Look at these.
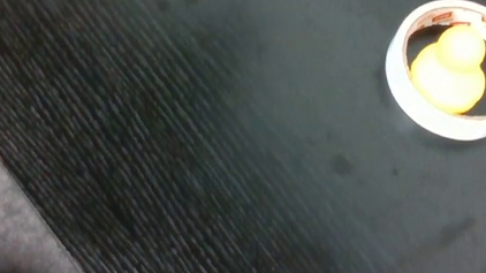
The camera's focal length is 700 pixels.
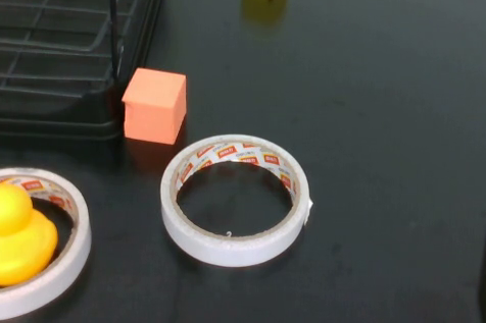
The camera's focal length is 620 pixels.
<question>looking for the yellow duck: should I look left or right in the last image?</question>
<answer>left</answer>
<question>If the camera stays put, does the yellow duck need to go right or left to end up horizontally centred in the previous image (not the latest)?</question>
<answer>left</answer>
